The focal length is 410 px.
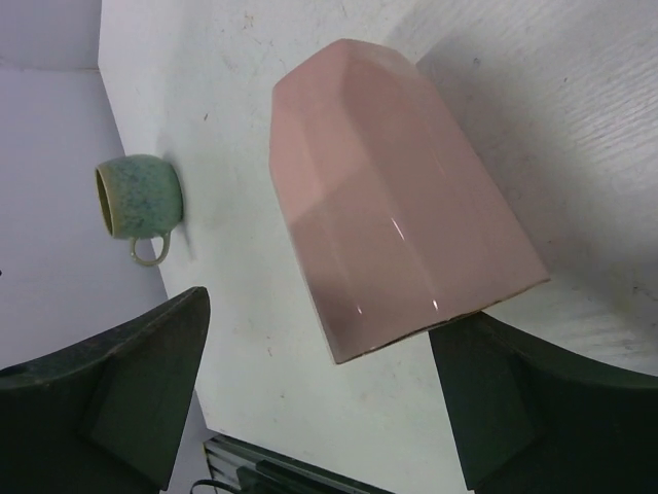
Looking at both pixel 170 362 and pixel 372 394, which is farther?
pixel 372 394

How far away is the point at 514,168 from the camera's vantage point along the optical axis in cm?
15.4

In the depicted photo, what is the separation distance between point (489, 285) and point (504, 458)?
0.040 meters

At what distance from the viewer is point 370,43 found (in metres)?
0.149

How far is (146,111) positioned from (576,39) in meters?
0.580

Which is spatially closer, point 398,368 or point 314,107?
point 314,107

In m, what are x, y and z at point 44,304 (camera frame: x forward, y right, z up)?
(0.653, -0.460, -0.095)

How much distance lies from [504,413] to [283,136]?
0.111m

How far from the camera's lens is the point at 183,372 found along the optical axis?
121mm

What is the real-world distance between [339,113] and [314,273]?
0.171 ft

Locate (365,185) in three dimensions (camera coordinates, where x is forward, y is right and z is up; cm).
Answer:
(12.1, 1.1, 1.8)

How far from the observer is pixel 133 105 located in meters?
0.636

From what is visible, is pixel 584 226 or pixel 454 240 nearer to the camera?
pixel 454 240

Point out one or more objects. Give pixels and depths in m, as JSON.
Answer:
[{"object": "green speckled mug", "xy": [139, 198], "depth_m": 0.476}]

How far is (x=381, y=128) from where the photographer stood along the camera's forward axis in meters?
0.125

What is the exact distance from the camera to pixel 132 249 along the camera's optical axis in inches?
19.75

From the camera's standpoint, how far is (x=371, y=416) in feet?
0.880

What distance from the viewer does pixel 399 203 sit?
0.115 meters
